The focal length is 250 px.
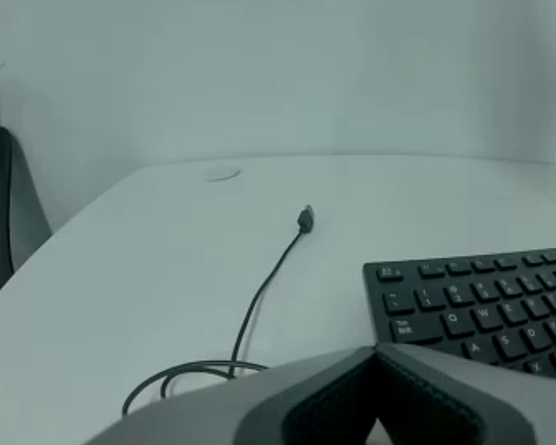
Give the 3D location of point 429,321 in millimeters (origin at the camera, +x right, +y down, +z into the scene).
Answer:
(76, 55, 109)

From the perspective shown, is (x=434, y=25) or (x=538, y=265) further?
(x=434, y=25)

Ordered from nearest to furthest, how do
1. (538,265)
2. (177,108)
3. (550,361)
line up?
(550,361)
(538,265)
(177,108)

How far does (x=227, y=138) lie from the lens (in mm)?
459

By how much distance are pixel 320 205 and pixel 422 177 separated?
0.171 metres

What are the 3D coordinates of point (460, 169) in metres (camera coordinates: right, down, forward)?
(0.297, -0.093, 0.334)

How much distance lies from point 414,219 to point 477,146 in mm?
328

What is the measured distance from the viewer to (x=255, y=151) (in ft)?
1.519

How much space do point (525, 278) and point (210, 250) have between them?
24.8cm

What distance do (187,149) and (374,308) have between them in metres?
0.455

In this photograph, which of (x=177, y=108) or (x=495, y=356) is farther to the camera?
(x=177, y=108)

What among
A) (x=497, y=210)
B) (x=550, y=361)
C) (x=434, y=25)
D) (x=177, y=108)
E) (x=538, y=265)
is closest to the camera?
(x=550, y=361)

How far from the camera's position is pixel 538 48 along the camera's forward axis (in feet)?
0.817

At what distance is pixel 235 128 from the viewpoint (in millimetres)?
449

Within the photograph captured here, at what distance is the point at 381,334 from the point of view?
114 millimetres

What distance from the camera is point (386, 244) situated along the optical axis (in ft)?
0.666

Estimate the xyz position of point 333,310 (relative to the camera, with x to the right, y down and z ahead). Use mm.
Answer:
(33, 58, 156)

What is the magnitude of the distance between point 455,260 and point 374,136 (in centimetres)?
34.7

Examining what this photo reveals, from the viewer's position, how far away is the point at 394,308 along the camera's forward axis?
119 millimetres

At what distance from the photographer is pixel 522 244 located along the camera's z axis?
0.161m

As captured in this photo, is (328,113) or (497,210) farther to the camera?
(328,113)

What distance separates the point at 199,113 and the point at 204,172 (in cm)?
11.4

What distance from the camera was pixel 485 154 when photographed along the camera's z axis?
0.378 metres
